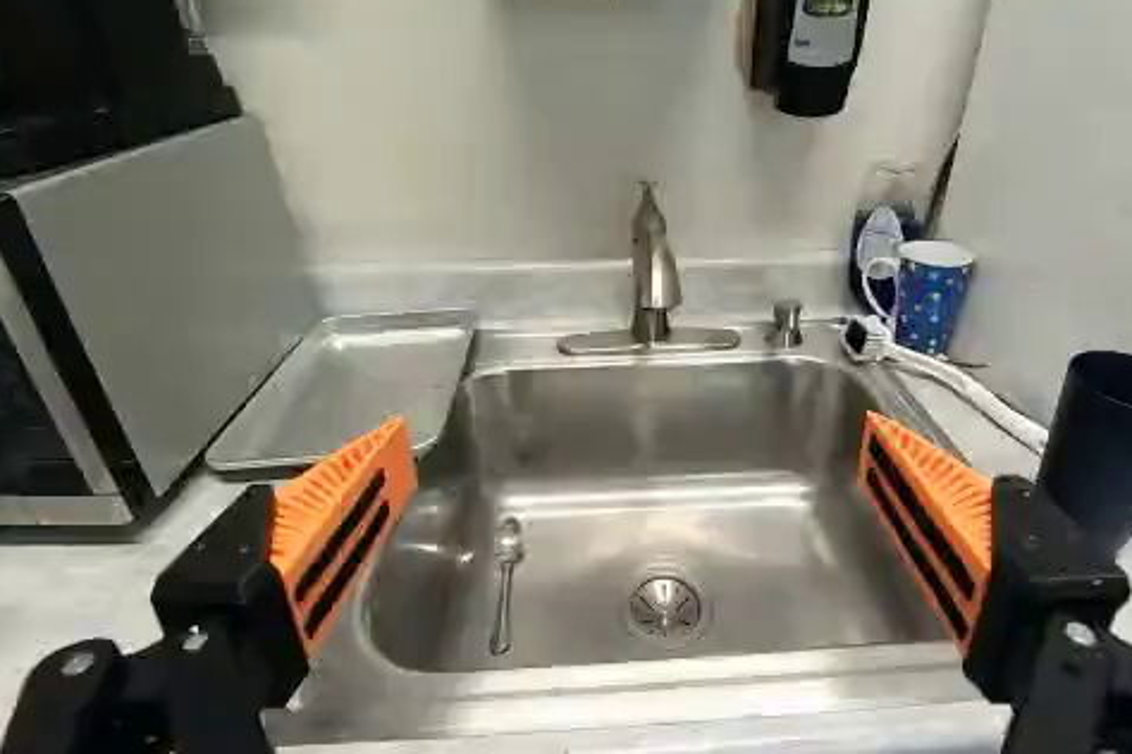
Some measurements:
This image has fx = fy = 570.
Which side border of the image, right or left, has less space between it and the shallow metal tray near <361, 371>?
left
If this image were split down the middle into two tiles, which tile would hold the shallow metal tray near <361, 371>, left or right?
left
